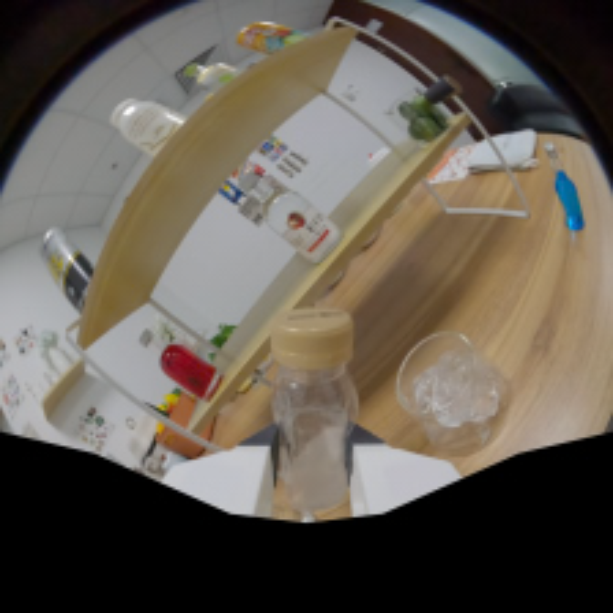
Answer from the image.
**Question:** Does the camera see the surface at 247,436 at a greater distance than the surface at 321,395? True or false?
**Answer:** true

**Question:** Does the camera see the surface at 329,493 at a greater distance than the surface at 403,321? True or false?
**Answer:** false

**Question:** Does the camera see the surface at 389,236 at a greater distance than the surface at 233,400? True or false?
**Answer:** false

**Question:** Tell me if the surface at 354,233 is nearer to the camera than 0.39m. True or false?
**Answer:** true

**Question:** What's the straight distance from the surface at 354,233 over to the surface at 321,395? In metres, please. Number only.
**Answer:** 0.128

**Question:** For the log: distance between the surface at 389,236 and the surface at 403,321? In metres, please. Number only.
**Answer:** 0.291

